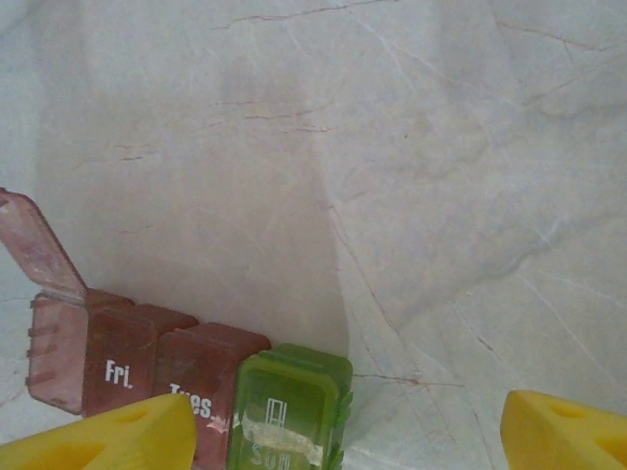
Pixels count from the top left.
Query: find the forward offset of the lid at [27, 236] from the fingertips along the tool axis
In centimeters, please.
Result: 4.5 centimeters.
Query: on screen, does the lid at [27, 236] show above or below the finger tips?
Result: Above.
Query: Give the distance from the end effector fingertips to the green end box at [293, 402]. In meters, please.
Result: 0.023 meters.
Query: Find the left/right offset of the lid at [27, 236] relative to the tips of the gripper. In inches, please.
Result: 3.7 inches left.
